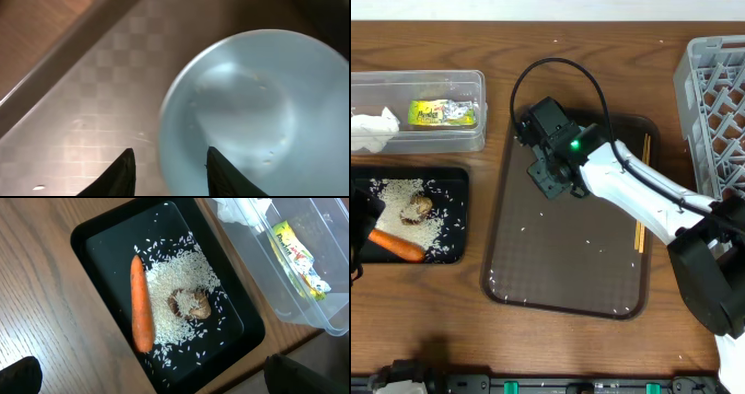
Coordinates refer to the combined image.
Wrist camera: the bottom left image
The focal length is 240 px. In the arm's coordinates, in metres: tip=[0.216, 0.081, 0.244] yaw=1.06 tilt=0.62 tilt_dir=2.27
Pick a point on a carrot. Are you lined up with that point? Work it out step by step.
Carrot: pixel (141, 304)
Where the gripper would land if lowered vertically: (109, 327)
Offset right in the image ≈ 0.042 m
Offset up in the image ≈ 0.034 m
Image right, in the arm's axes = (cos(yaw), sin(yaw)) = (cos(1.06), sin(1.06)) = (0.489, 0.872)
Image up, in the arm's axes = (-sin(yaw), cos(yaw)) = (-0.872, 0.489)
Move = offset right * image right + offset up * image up = 0.042 * (0.489, 0.872) + 0.034 * (-0.872, 0.489) = (-0.009, 0.053) m
Goal = tip + move = (0.216, 0.081) + (-0.009, 0.053) = (0.207, 0.134) m
Distance to move = sqrt((-0.009)^2 + 0.053^2) = 0.054 m
Lined up (within 0.02 m)? 0.054 >= 0.02, so no
